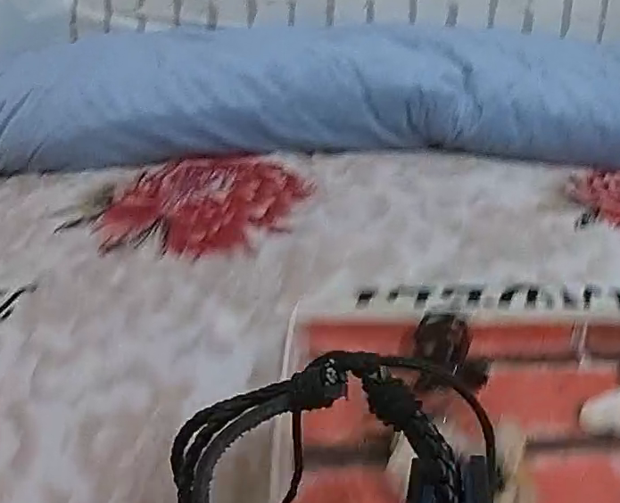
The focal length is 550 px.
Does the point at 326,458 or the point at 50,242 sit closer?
the point at 326,458

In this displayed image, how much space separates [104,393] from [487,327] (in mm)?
274

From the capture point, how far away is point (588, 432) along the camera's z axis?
297 millimetres

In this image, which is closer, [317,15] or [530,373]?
[530,373]

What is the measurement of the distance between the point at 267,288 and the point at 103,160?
1.410 feet

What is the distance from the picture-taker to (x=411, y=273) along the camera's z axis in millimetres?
473

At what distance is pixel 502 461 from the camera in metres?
0.234

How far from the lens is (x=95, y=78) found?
0.773 m

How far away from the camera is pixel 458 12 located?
103.9 centimetres

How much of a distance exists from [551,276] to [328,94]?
0.399m

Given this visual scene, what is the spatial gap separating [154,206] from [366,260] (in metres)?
0.274

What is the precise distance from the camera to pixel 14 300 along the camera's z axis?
47.5 cm

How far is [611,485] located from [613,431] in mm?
45

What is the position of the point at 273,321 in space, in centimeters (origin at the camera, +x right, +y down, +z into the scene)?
(-2.8, 5.2, 41.9)

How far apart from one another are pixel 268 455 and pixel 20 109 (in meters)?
0.712

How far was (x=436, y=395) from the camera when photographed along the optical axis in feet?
1.097

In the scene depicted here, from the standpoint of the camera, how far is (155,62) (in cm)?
78.7

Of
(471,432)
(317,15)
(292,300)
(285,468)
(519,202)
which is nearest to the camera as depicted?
(285,468)

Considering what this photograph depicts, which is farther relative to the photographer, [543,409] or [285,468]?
[543,409]

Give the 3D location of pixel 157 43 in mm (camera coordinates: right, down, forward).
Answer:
(-266, -346, 850)

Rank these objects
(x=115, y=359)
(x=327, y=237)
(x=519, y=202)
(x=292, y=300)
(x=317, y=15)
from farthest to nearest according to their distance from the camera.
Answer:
(x=317, y=15), (x=519, y=202), (x=327, y=237), (x=292, y=300), (x=115, y=359)

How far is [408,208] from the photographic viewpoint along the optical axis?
23.23 inches

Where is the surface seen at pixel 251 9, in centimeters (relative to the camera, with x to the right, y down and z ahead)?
(-14.5, -50.3, 107.4)
